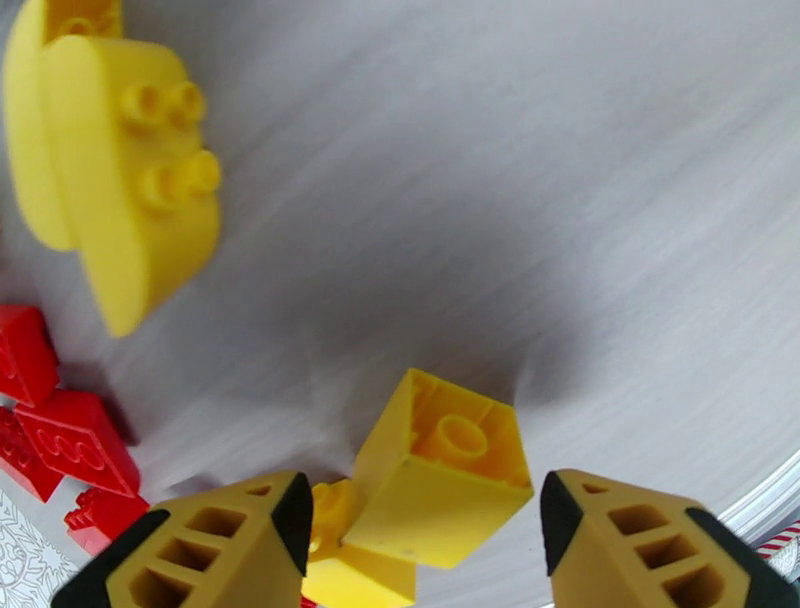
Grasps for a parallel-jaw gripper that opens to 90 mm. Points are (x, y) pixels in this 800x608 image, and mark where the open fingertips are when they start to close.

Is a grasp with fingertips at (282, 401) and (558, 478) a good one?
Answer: Yes

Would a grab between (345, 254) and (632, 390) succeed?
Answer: No

